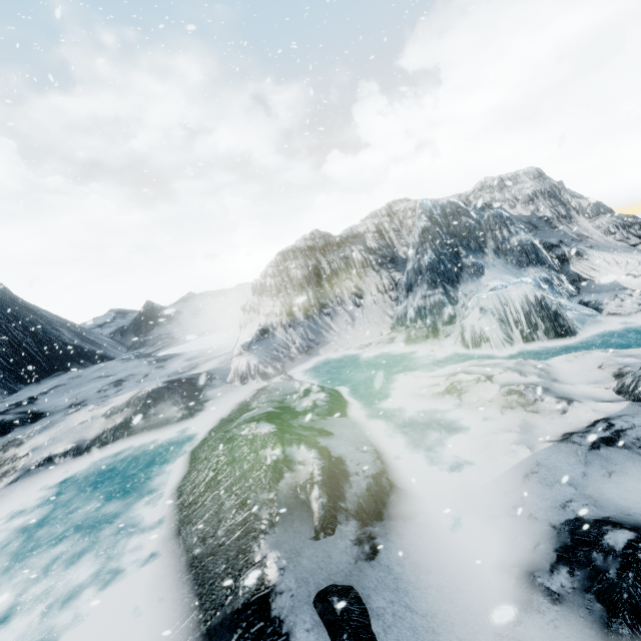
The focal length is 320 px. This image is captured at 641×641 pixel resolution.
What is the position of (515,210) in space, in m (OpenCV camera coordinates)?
(10.32, -5.81, 16.98)

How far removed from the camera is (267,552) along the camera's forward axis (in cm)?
413

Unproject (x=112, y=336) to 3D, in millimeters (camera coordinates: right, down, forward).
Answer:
(-24195, 1807, 37312)

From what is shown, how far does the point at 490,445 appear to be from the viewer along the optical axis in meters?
5.50

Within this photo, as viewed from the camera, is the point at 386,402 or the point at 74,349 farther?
the point at 74,349

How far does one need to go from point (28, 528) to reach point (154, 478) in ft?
8.39

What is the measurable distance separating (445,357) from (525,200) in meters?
12.3

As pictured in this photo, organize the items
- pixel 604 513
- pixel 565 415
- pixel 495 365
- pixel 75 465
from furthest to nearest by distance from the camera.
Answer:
pixel 75 465, pixel 495 365, pixel 565 415, pixel 604 513

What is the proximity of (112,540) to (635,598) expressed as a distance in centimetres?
742

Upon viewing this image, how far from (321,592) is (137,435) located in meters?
8.29

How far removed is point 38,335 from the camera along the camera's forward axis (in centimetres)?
2414

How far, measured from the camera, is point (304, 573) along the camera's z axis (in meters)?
3.78

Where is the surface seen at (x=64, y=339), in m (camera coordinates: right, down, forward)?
(-20.31, 1.47, 25.44)

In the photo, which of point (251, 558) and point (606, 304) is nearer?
point (251, 558)

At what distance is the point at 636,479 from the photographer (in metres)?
4.14

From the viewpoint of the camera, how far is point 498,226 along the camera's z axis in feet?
47.7

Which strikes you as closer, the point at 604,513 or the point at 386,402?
the point at 604,513

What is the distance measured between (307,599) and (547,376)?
6.45 m

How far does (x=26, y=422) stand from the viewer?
13469 millimetres

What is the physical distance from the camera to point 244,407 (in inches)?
353

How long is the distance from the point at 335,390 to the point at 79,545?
20.3ft

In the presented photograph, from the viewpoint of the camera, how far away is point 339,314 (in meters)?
15.0

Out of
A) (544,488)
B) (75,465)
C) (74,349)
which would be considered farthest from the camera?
(74,349)
